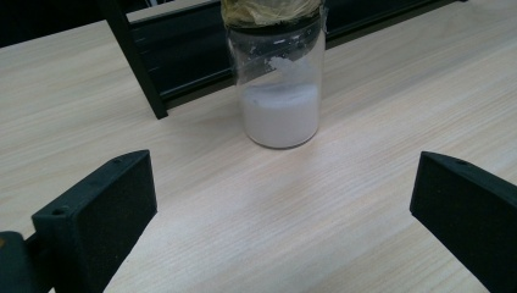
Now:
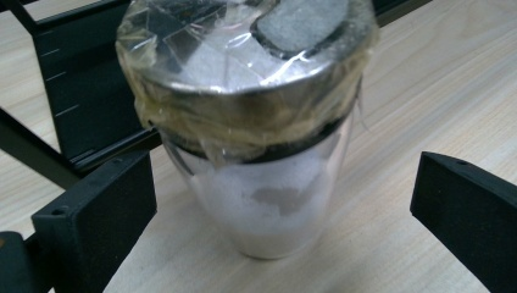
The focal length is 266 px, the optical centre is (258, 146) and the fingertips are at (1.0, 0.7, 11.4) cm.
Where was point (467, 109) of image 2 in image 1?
[434, 78]
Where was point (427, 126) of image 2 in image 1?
[401, 87]
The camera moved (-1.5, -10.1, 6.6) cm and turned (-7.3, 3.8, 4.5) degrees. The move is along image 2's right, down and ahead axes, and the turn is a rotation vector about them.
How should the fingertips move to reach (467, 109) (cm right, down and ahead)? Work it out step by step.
In image 1: (434, 78)
Lens distortion: small
With the camera's turn undone = (434, 78) rotated by (7.3, -3.8, -4.5) degrees = (410, 31)
Shift in y = 31 - 109 = -78 px
Pixels from centre = 31 - 146 = -115 px
Depth = (focal length * move down - pixels from centre * move ahead) / shift = (266 * (-10.1) - (-115) * 6.6) / (-78) = (-2686.6 - (-759)) / (-78) = -1927.6 / (-78) = 24.7 cm
Right of the camera: about 19.7 cm
Down from the camera: about -3.5 cm
From the fingertips = (right, down, depth) - fingertips = (19.7, -3.5, 24.7) - (1.0, 0.7, 11.4) = (18.7, -4.2, 13.3) cm
If I closed now, would that point be between the fingertips? no
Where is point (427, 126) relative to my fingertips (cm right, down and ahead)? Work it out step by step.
In image 1: (401, 87)
Lens distortion: small
With the camera's turn undone = (401, 87) rotated by (7.3, -3.8, -4.5) degrees = (378, 42)
Shift in y = 42 - 126 = -84 px
Pixels from centre = 42 - 146 = -104 px
Depth = (focal length * move down - pixels from centre * move ahead) / shift = (266 * (-10.1) - (-104) * 6.6) / (-84) = (-2686.6 - (-686.4)) / (-84) = -2000.2 / (-84) = 23.8 cm
Right of the camera: about 15.3 cm
Down from the camera: about -1.9 cm
From the fingertips = (right, down, depth) - fingertips = (15.3, -1.9, 23.8) - (1.0, 0.7, 11.4) = (14.3, -2.6, 12.4) cm
If I closed now, would that point be between the fingertips? no
